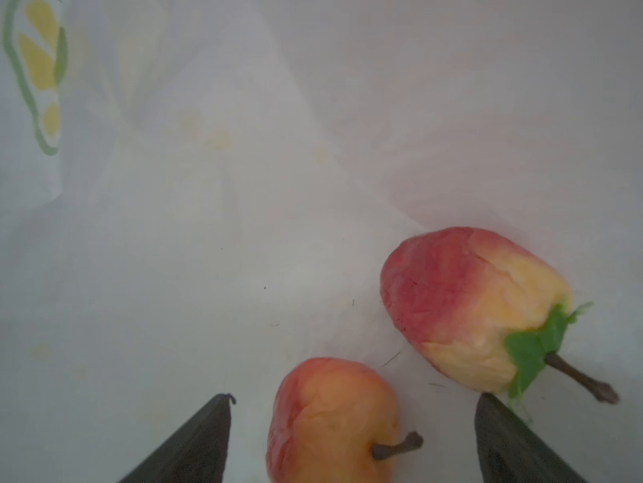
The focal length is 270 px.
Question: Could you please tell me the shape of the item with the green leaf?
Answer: It is a rounded oval that narrows slightly toward one end.

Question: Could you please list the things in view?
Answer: Two fruits, gripper tips, pale patterned surface

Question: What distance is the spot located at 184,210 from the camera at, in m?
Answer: 0.256

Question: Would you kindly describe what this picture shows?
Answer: Two red and yellow artificial-looking fruits with brown stems lie on a pale surface, with the dark tips of a gripper at the bottom edge.

